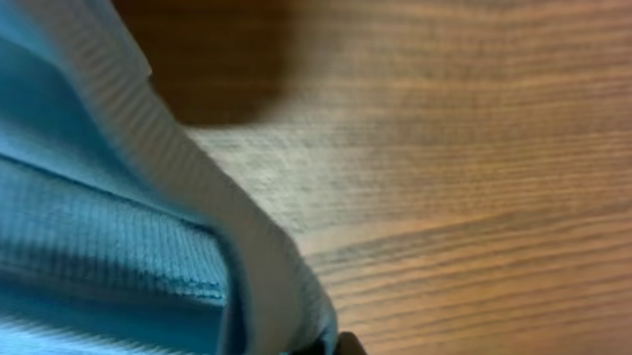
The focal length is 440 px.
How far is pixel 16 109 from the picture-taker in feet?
0.36

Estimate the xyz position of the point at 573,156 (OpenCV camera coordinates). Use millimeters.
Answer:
(90, -7, 150)

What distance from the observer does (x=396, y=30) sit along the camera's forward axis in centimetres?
11.8

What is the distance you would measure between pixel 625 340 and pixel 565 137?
15.3 centimetres

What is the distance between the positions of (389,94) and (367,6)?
0.03m

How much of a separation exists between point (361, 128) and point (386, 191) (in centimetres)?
2.7

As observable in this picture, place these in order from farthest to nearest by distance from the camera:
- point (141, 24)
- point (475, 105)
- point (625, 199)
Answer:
point (625, 199), point (475, 105), point (141, 24)

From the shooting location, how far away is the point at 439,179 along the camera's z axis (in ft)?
0.48

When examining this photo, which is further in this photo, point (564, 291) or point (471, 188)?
point (564, 291)

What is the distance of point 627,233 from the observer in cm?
17.6

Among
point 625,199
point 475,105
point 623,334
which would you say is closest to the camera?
point 475,105

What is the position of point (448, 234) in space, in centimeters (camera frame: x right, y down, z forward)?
(5.0, 2.2, 16.3)

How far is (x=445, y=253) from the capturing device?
0.553ft

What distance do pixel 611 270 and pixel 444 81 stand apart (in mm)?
132

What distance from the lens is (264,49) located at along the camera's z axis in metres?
0.12

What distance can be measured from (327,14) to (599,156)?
0.360 ft

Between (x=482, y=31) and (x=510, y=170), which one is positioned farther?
(x=510, y=170)

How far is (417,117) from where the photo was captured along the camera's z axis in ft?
0.44

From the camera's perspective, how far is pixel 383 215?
15.4cm

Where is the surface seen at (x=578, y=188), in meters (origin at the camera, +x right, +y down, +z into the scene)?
(0.098, 0.004, 0.159)

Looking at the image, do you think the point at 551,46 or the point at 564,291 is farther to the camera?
the point at 564,291

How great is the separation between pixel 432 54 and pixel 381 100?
0.02 m

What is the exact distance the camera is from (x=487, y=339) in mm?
206
